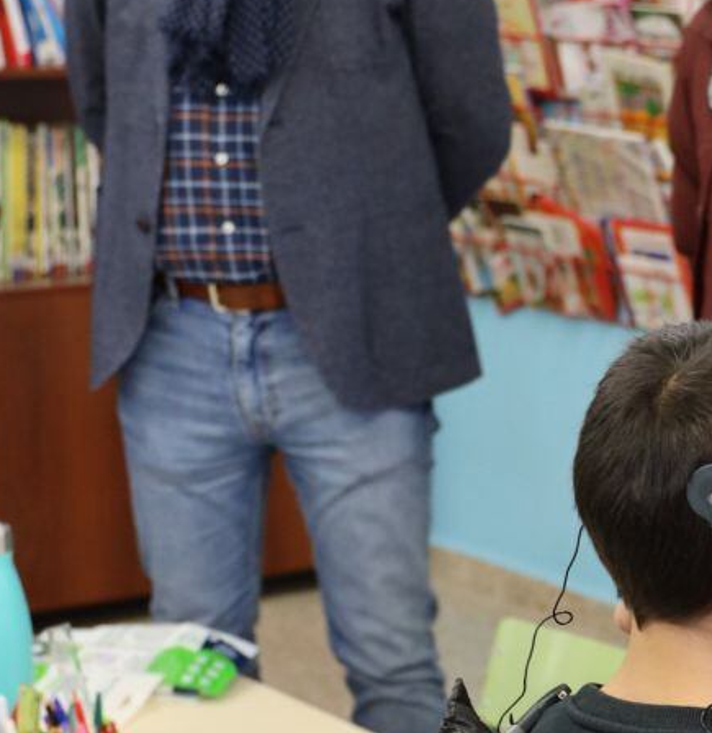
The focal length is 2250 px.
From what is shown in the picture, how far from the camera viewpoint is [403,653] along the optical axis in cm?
306

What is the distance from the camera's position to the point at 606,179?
4.53m

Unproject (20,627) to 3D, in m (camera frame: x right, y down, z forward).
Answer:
(-0.35, 0.27, 2.34)

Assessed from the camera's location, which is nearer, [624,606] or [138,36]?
[624,606]

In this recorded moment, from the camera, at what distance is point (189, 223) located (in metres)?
2.98

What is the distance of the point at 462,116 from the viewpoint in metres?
3.13

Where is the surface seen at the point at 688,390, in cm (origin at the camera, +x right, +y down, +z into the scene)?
(20, 1, 137)

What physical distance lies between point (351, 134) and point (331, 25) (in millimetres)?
146

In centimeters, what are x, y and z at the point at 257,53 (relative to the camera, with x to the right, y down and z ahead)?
(-13, -41, 296)

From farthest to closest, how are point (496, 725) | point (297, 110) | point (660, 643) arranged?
point (297, 110) > point (496, 725) > point (660, 643)

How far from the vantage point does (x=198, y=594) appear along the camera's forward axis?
10.1 feet

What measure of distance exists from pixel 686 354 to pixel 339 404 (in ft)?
5.31

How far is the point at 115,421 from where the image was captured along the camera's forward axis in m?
4.90

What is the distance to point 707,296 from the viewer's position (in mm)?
2826

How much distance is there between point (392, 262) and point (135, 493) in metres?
0.47

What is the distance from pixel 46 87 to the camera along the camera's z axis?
5.01 m

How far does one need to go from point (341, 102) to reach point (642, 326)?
162cm

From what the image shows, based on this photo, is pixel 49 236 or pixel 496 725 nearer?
pixel 496 725

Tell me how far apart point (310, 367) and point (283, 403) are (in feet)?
0.20

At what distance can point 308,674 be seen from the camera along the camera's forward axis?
4.58 m

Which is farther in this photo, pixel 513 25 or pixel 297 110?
pixel 513 25

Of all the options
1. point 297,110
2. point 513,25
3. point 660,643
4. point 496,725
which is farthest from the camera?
point 513,25

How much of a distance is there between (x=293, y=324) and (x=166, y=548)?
360 millimetres
